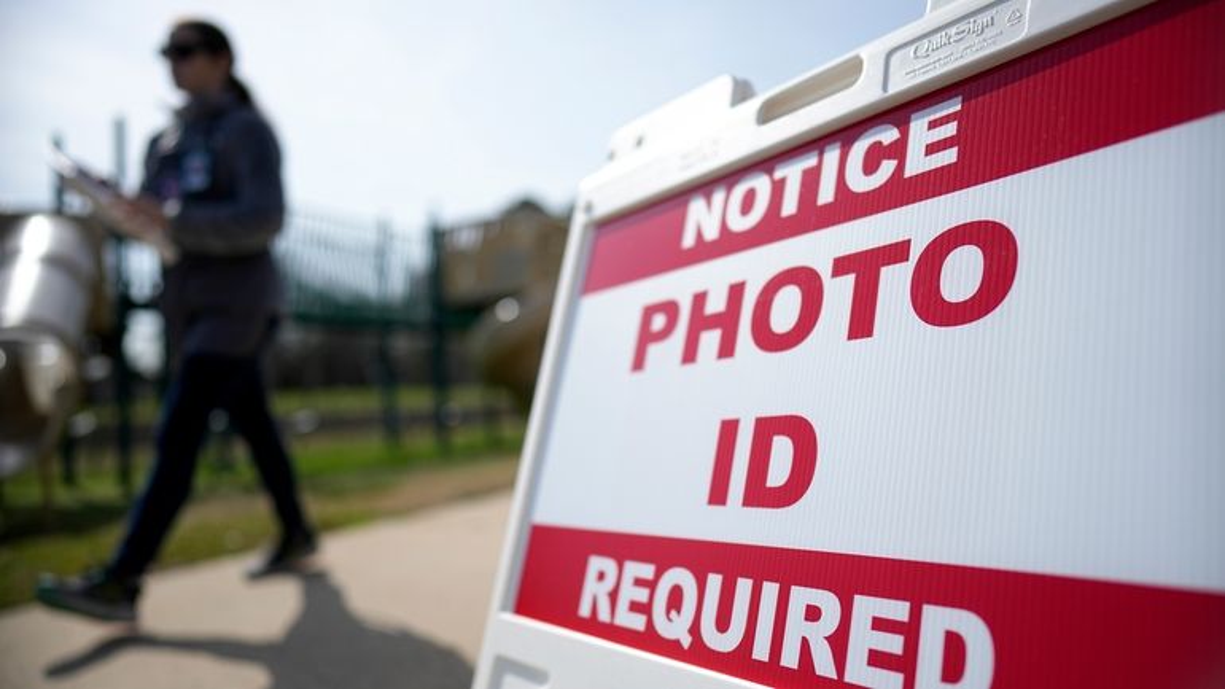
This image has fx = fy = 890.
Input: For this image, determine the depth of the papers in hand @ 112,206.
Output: 229.0 cm
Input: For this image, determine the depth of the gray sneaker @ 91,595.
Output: 219.1 cm
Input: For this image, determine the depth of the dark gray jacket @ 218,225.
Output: 236.5 cm
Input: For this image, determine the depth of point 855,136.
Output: 130.0 cm
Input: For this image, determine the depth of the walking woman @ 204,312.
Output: 242.3 cm
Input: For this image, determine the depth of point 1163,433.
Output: 99.0 cm
